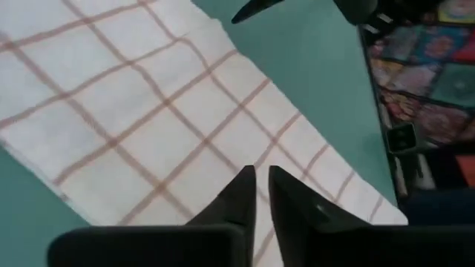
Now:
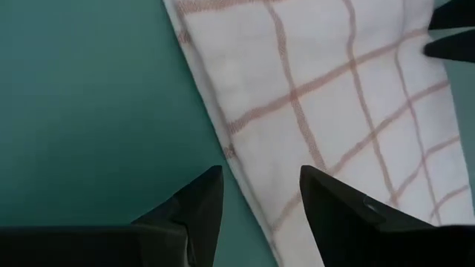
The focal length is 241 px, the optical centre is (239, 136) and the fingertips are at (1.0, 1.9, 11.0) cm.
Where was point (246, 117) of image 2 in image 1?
[66, 172]
